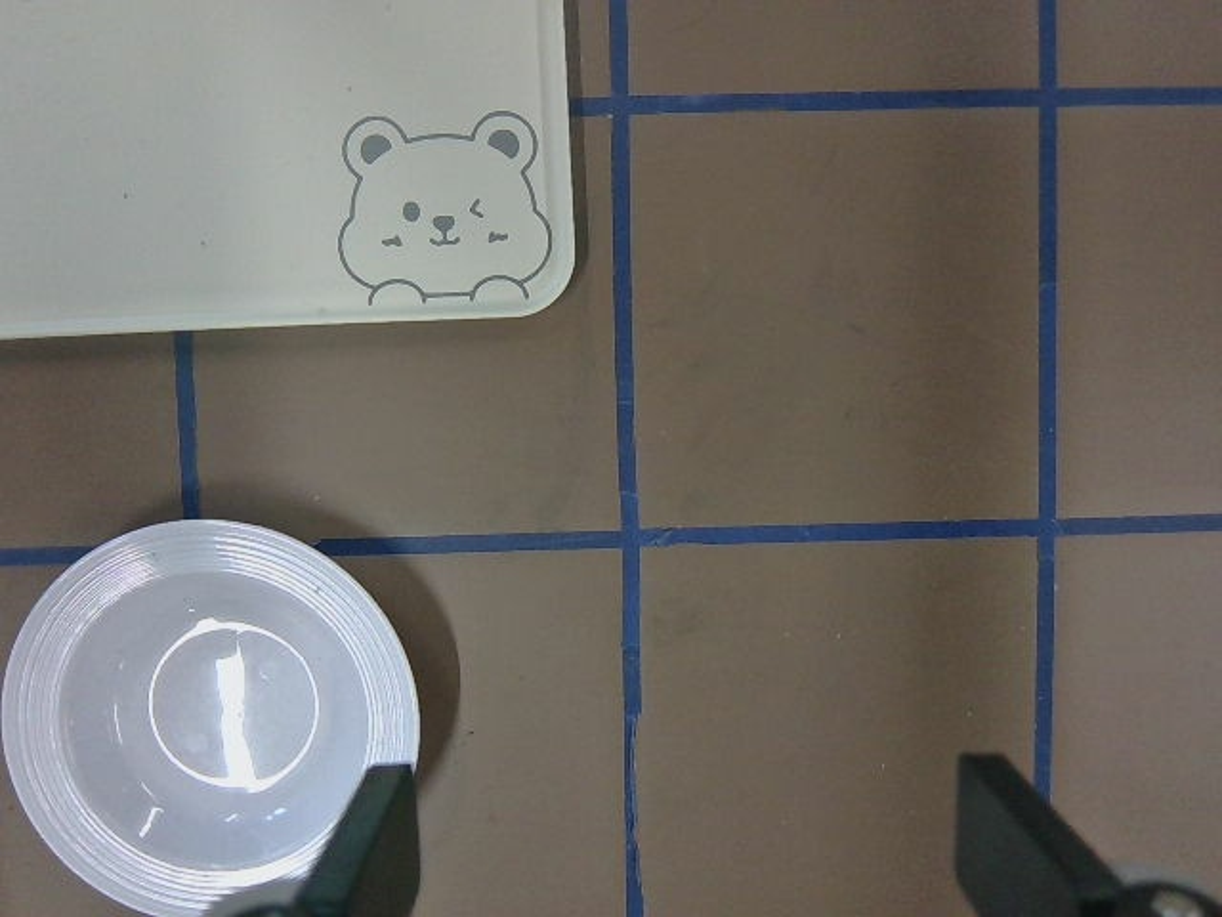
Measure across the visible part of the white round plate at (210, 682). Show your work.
Actual size ≈ 22.2 cm
Edge pixels: (55, 852), (338, 568)
Size in pixels = √((338 − 55)² + (852 − 568)²) = 401 px
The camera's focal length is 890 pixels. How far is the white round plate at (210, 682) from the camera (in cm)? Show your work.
Depth = focal length × actual size ÷ size in pixels = 890 × 22.2 ÷ 401 = 49.3 cm
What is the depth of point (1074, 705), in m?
0.52
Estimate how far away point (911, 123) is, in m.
0.49
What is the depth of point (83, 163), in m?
0.48
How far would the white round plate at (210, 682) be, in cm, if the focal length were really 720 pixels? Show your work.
Depth = focal length × actual size ÷ size in pixels = 720 × 22.2 ÷ 401 = 39.9 cm
